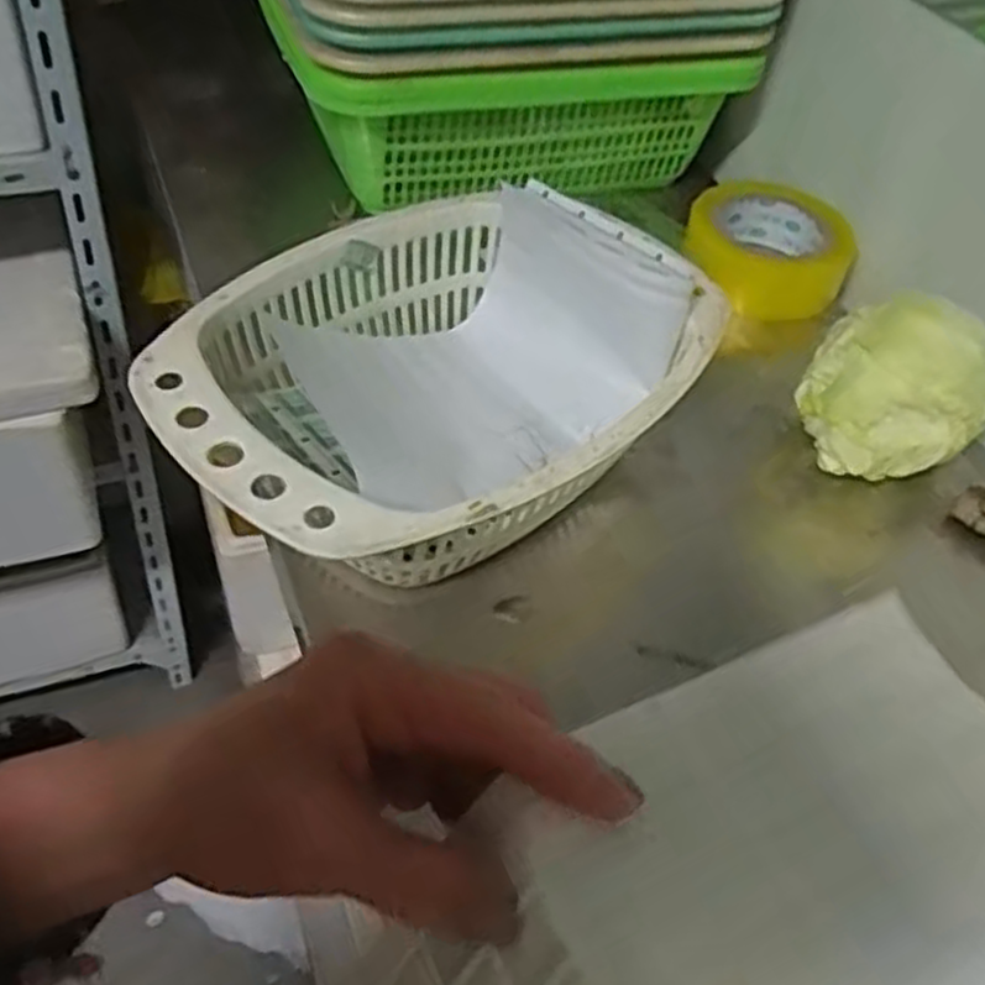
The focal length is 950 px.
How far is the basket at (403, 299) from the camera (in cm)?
53.5
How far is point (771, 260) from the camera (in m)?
0.696
